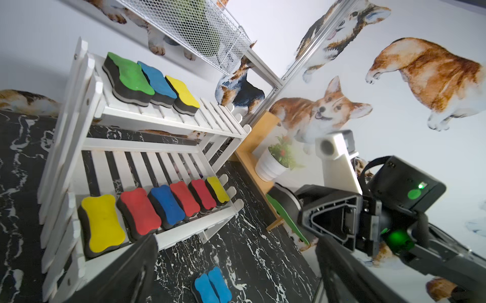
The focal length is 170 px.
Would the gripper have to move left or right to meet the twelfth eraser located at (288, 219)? right
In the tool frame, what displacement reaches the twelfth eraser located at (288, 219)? right 2.4 inches; down 3.1 inches; forward 3.3 inches
